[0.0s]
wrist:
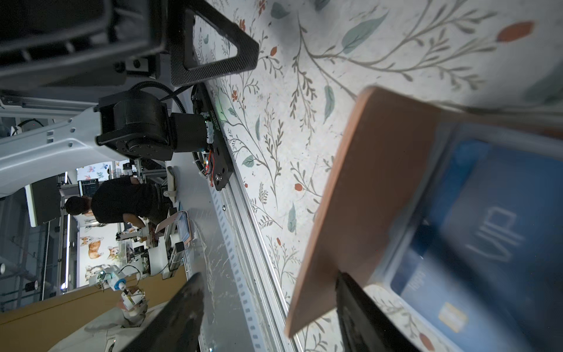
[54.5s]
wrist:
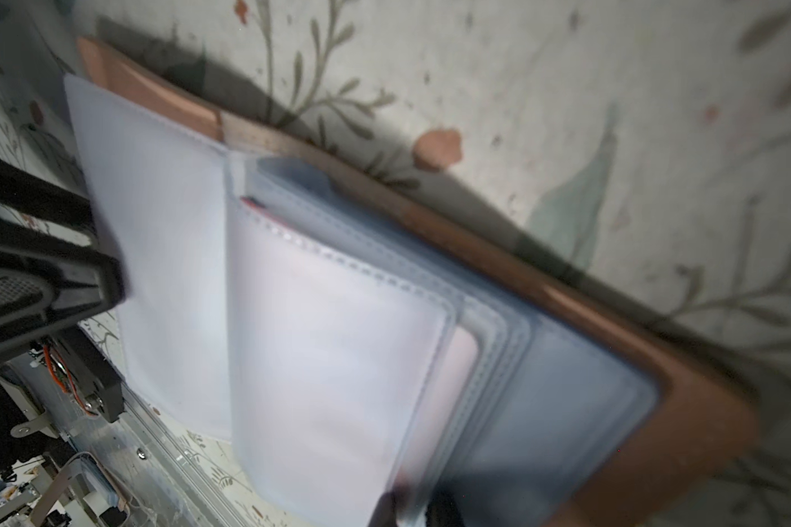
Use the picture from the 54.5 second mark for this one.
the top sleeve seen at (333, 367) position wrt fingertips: 1.7 cm to the left / 3.9 cm up / 0.5 cm forward
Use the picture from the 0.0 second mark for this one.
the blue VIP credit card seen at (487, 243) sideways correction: 9.4 cm to the right
